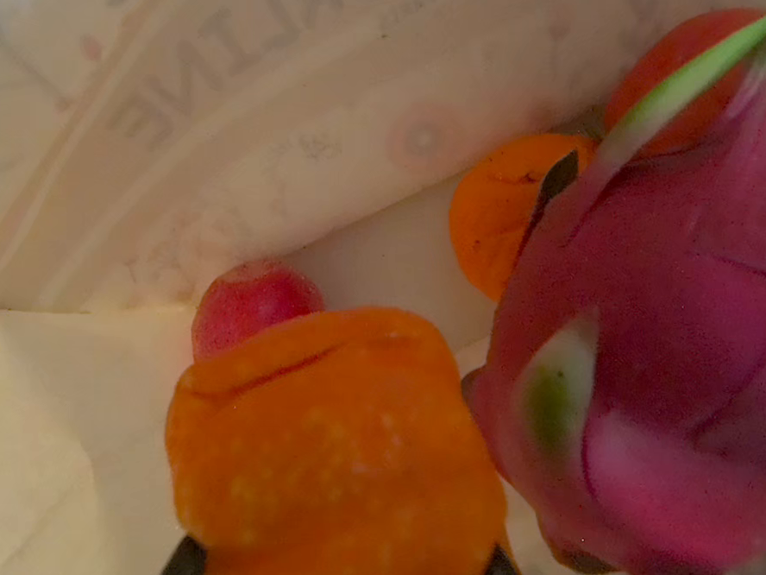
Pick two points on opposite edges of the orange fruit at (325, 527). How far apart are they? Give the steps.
Actual span ≈ 4.3 cm
Edge pixels: (207, 553), (502, 489)
Span in pixels = √((502 - 207)² + (553 - 489)²) = 302 px
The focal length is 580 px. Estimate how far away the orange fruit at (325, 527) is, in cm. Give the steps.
Depth = focal length · actual span / span in pixels = 580 · 4.3 / 302 = 8.3 cm
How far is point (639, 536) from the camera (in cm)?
11.1
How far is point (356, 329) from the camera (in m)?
0.093
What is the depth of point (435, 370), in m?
0.094
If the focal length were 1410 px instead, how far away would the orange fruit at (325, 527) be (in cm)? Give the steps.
Depth = focal length · actual span / span in pixels = 1410 · 4.3 / 302 = 20.1 cm
